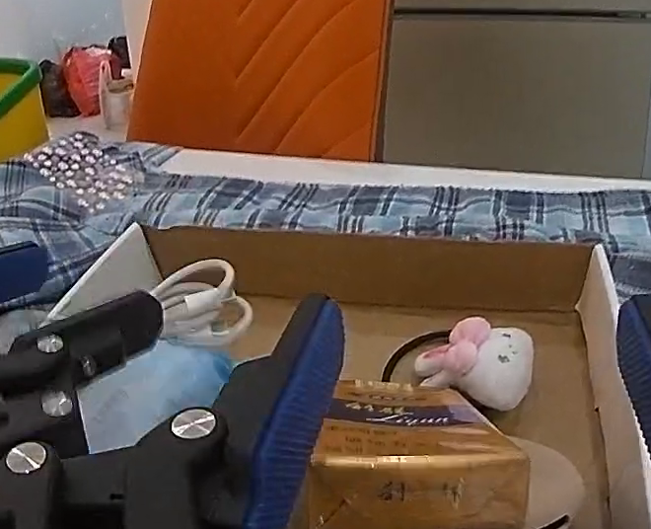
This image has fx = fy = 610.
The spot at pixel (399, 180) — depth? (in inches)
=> Around 16.7 inches
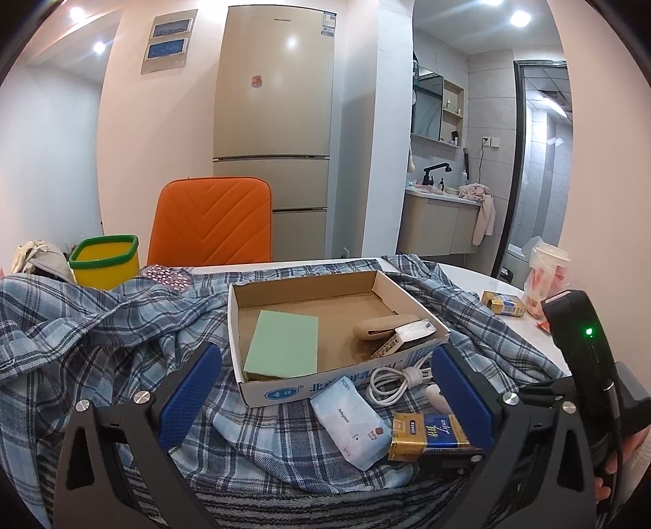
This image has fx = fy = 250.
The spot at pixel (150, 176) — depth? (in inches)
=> Around 47.6 inches
